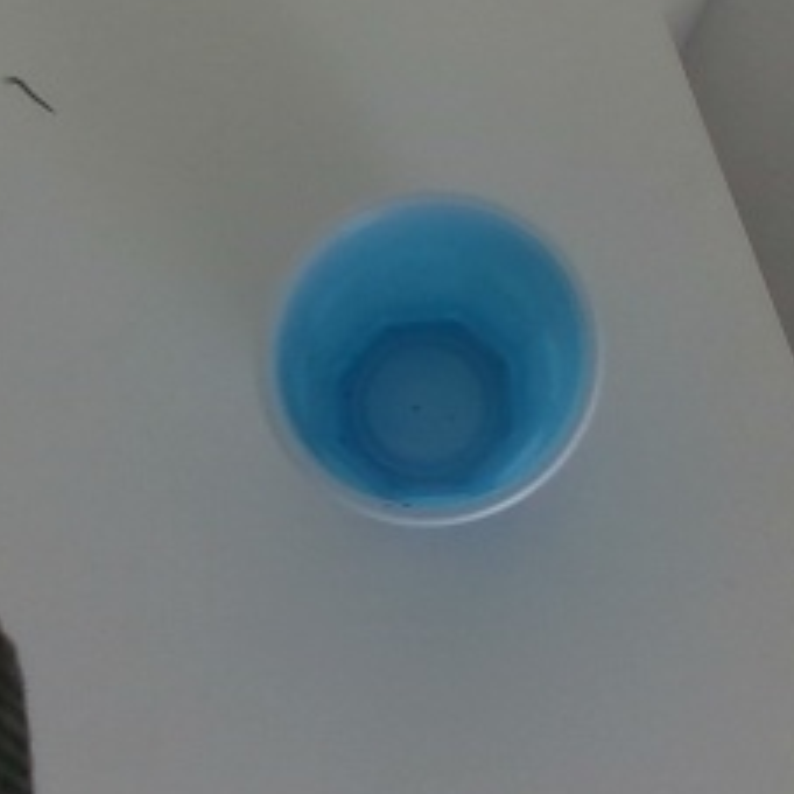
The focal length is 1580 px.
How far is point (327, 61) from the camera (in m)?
0.433
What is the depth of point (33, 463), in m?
0.408
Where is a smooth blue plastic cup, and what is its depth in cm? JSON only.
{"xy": [431, 341], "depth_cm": 41.4}
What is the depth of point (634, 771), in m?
0.392
